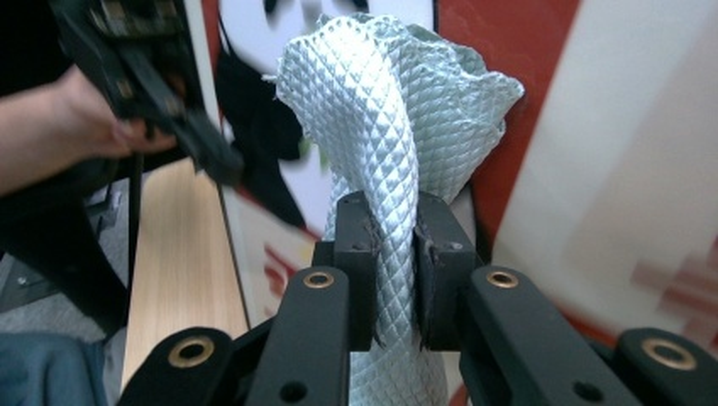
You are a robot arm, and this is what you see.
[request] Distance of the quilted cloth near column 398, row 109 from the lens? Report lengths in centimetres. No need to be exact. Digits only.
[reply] 8
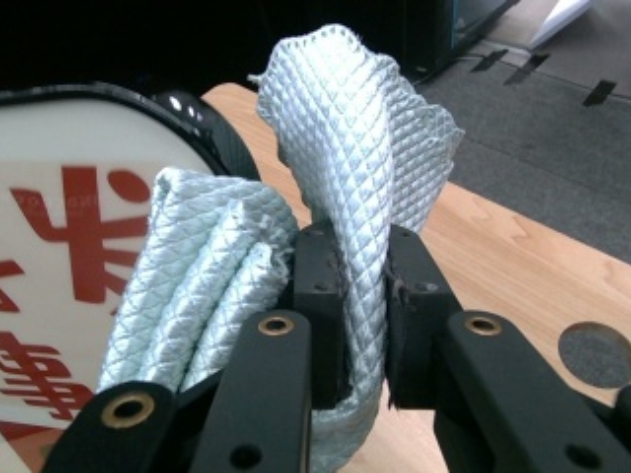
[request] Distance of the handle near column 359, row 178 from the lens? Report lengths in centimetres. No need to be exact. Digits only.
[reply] 9
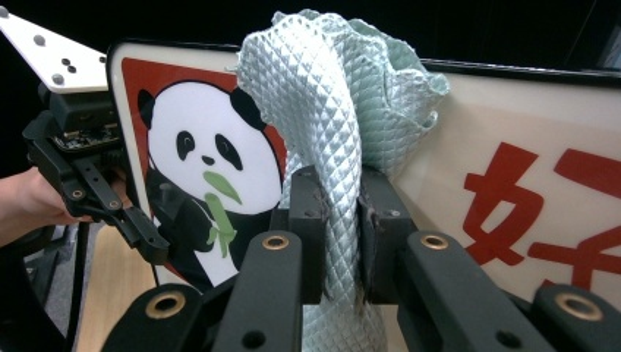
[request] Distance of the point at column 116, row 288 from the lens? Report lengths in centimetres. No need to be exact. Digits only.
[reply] 39
